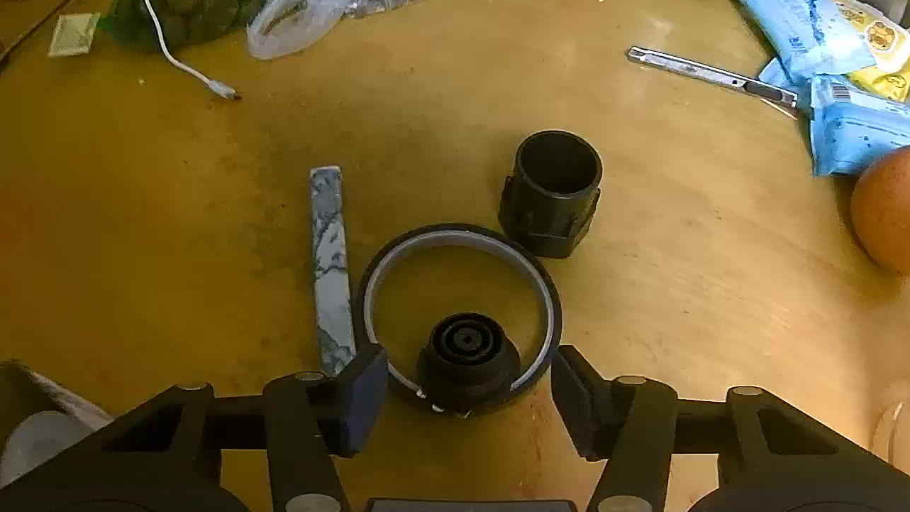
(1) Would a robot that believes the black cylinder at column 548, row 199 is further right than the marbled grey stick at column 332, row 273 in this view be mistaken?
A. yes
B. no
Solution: B
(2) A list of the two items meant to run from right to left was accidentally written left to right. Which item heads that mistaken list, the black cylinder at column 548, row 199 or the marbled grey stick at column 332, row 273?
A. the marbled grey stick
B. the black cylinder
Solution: A
